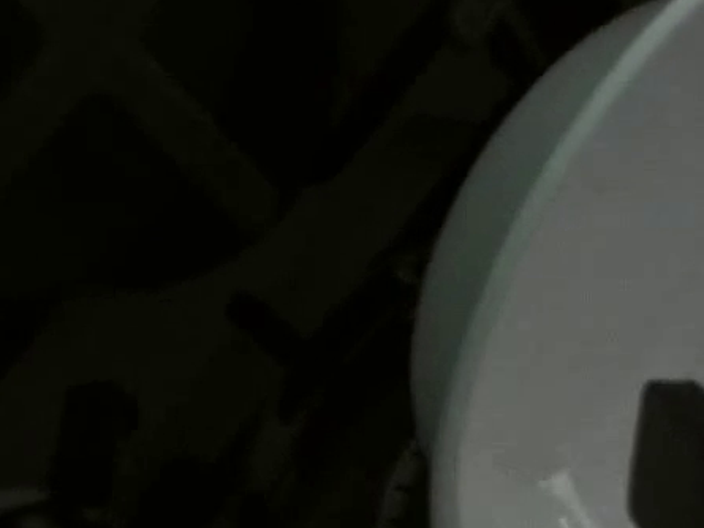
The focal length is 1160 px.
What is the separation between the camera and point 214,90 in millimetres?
193

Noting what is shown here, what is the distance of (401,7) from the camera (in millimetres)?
239

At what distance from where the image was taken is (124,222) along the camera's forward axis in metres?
0.196

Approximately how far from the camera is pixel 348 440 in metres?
0.269

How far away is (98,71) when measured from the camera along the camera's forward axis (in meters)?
0.151

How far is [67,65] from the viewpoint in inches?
5.82

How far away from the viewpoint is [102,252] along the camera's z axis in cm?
19.6

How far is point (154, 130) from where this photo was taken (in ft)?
0.531

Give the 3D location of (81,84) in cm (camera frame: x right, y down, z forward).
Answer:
(-3.6, -2.4, 15.0)

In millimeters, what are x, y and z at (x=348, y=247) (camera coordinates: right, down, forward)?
(-1, -4, 259)

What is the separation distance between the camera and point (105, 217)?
19.3 cm
